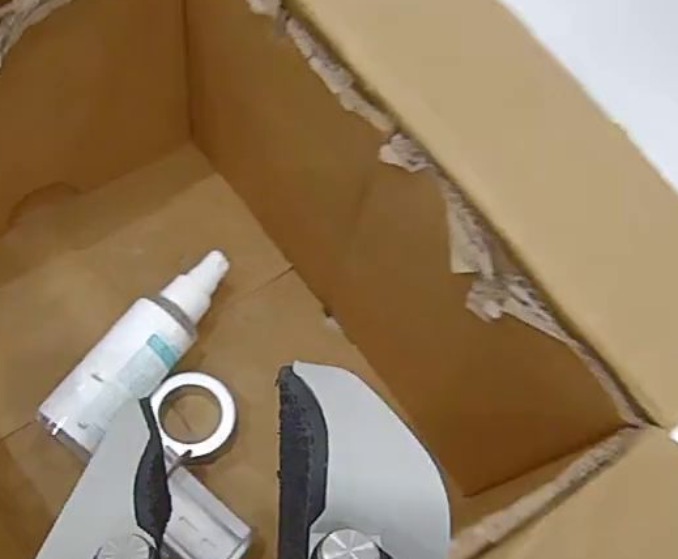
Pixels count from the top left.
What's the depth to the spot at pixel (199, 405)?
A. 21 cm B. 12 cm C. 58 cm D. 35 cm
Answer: D
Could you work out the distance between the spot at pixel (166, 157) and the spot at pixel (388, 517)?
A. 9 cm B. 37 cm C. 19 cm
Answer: B
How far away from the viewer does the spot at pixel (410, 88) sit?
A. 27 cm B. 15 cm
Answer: A
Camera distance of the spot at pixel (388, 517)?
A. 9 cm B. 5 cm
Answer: A
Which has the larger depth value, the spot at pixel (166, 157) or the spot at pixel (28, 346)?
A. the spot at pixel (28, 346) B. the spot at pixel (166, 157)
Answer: B
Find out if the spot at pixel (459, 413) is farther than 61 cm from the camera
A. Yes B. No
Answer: B
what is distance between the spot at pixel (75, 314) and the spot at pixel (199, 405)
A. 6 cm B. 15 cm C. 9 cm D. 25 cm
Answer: C
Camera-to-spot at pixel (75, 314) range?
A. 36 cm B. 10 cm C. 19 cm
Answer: A
